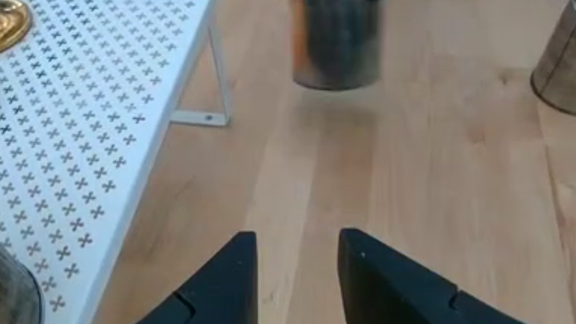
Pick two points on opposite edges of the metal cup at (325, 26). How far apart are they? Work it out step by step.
Actual size ≈ 6.8 cm
Edge pixels: (293, 28), (377, 25)
Size in the image = √((377 − 293)² + (28 − 25)²) = 84 px
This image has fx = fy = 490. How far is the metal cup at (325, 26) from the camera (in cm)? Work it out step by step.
Depth = focal length × actual size / size in the image = 490 × 6.8 / 84 = 39.7 cm
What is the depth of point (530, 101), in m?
0.448
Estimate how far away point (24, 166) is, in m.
0.267
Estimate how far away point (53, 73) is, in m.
0.314
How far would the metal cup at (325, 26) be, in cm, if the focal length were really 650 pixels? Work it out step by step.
Depth = focal length × actual size / size in the image = 650 × 6.8 / 84 = 52.6 cm
